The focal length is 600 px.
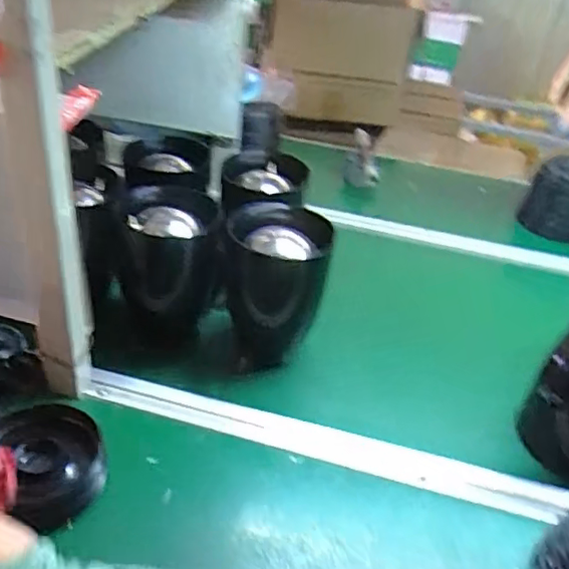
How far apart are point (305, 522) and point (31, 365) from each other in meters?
0.37

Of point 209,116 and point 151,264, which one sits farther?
point 209,116

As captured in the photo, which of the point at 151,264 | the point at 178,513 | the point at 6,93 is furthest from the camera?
the point at 151,264

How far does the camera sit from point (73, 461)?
23.44 inches

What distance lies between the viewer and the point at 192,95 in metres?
1.01

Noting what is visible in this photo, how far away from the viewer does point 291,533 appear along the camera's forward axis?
0.60 meters

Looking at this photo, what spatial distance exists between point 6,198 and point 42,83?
18.9 cm

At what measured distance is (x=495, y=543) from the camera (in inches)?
24.12

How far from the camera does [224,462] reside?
25.80 inches

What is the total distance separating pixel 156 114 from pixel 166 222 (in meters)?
0.43

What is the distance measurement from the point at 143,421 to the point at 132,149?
1.420 feet

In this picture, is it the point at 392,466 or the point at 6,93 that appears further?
the point at 392,466

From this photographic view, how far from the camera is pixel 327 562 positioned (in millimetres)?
578

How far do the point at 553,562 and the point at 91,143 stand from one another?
0.79 m

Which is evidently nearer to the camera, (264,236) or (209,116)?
(264,236)

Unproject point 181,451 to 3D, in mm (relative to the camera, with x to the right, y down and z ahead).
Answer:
(-114, 184, 661)

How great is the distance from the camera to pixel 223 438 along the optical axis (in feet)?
2.24

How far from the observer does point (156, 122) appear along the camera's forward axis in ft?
3.60

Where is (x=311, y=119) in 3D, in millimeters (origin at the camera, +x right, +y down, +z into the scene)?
(84, -512, 1869)

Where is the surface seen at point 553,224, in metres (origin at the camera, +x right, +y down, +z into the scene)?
(0.537, -0.120, 1.210)

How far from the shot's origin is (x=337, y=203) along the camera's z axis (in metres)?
1.24

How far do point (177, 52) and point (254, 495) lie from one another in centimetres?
69.2

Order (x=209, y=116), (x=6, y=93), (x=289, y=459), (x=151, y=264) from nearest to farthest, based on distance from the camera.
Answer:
1. (x=6, y=93)
2. (x=289, y=459)
3. (x=151, y=264)
4. (x=209, y=116)
